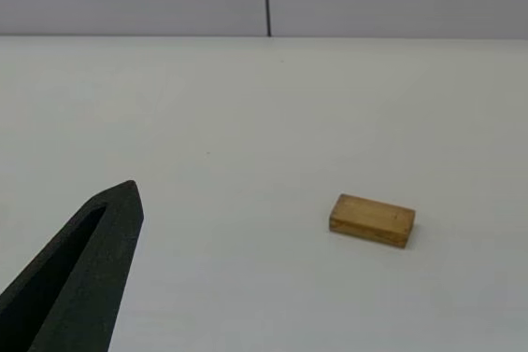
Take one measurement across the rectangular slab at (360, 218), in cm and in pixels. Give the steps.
Real size: about 6.0 cm
Endpoints: (330, 211), (411, 230)
Size in the image = sqrt((411 - 330)^2 + (230 - 211)^2) = 83 px
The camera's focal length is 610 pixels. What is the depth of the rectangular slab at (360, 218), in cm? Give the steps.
Distance from the camera = focal length * real size / size in the image = 610 * 6.0 / 83 = 44.1 cm
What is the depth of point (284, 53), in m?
0.666
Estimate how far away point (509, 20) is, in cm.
67.5
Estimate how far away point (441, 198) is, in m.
0.470
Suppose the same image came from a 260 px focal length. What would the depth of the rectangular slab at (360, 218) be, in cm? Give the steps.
Distance from the camera = focal length * real size / size in the image = 260 * 6.0 / 83 = 18.8 cm
